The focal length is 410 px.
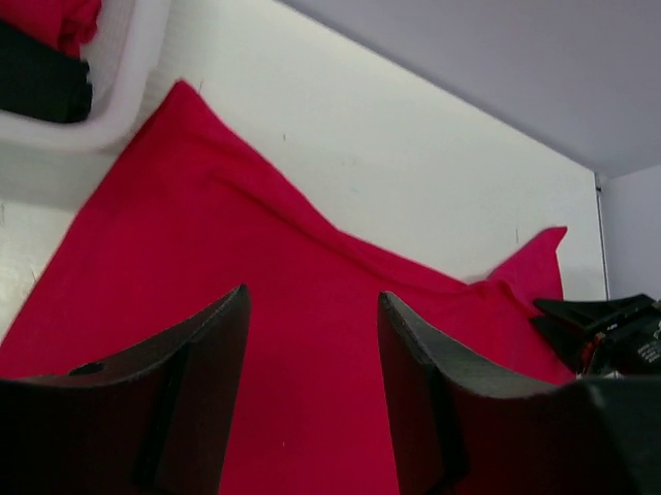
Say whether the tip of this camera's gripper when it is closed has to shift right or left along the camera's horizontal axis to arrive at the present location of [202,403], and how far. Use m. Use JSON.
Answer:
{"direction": "left", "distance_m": 0.025}

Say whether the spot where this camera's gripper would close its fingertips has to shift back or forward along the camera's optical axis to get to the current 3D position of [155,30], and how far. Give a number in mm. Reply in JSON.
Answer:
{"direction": "forward", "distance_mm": 83}

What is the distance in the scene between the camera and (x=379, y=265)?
0.419 m

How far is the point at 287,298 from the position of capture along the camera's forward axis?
0.360 metres

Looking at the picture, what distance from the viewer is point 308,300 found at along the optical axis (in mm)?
370

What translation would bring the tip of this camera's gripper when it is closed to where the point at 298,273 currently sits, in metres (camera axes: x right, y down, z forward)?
(-0.021, 0.004, 0.221)

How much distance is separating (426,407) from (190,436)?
0.172ft

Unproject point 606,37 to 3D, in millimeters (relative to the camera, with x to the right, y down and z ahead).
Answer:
(296, -227, 426)

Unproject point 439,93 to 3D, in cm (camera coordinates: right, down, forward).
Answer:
(14.3, -20.3, 52.1)

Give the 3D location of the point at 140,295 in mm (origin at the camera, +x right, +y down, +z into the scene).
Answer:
(-139, 34, 298)

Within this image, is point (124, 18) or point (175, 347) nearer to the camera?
point (175, 347)

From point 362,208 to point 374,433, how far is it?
22.2cm

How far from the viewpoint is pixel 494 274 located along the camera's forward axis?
1.687ft

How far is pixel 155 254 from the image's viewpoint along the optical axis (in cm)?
30.7

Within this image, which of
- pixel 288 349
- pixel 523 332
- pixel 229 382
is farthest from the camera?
pixel 523 332

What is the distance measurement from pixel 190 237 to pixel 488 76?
413 mm

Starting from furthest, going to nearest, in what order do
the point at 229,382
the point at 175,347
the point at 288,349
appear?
the point at 288,349 > the point at 229,382 > the point at 175,347

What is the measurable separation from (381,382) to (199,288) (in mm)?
199

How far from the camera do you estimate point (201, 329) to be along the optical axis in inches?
3.96

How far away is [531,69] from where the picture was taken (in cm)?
48.3

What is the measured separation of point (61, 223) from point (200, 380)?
246 mm

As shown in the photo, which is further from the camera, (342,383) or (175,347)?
(342,383)

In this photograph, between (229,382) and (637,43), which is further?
(637,43)

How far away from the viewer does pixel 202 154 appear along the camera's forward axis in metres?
0.336

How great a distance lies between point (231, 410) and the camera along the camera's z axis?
126mm

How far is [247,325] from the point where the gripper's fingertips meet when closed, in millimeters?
25

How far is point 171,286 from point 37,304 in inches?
3.37
